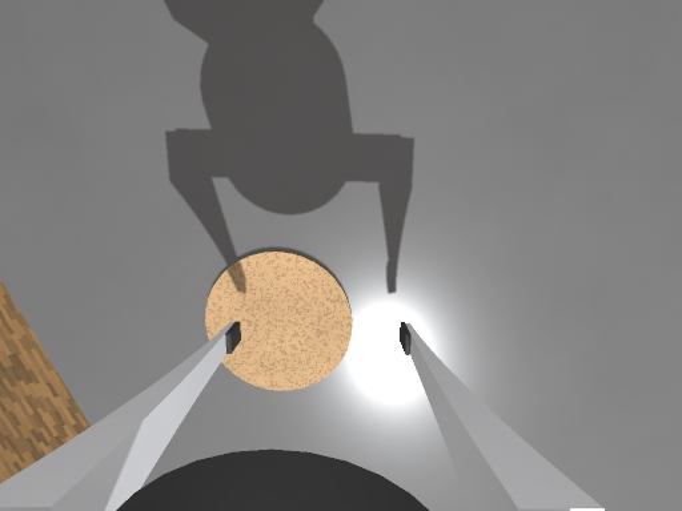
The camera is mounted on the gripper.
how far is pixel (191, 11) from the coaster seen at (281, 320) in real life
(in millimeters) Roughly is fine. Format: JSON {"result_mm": 174}
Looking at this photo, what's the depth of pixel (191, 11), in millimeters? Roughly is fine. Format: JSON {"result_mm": 173}
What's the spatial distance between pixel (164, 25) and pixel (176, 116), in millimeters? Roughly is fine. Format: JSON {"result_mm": 45}
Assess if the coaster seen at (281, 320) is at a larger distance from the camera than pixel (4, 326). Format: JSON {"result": false}
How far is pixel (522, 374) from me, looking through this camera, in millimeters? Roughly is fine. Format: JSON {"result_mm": 206}
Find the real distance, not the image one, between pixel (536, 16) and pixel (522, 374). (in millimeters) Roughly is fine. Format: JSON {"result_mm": 199}
